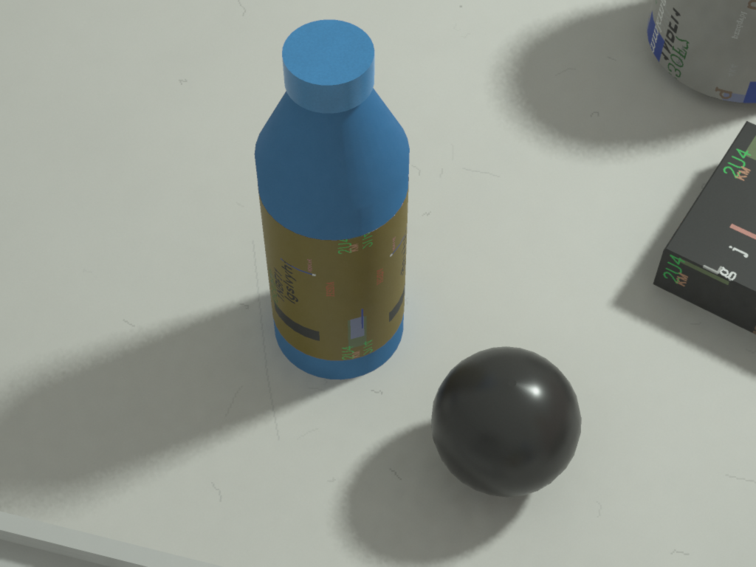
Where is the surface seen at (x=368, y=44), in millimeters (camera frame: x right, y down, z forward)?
(-3, -78, 415)

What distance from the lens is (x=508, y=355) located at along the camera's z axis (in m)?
0.473

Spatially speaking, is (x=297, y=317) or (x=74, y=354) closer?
(x=297, y=317)

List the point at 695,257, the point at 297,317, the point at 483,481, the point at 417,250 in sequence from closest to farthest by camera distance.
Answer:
1. the point at 483,481
2. the point at 297,317
3. the point at 695,257
4. the point at 417,250

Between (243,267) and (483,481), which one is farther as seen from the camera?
(243,267)

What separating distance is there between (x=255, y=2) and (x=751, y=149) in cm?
26.1

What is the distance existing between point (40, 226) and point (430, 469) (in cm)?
21.0

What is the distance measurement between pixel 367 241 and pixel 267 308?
10.6cm

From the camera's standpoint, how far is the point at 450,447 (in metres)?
0.469

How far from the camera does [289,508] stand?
1.624ft

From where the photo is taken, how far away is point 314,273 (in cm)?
46.8

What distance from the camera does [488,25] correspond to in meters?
0.649

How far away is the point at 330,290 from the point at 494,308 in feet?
0.329

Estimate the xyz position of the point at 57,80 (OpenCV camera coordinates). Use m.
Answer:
(-0.157, -0.100, 0.626)

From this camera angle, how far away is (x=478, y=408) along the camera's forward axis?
46.1cm

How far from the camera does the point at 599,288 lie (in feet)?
1.823

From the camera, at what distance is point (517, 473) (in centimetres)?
46.2
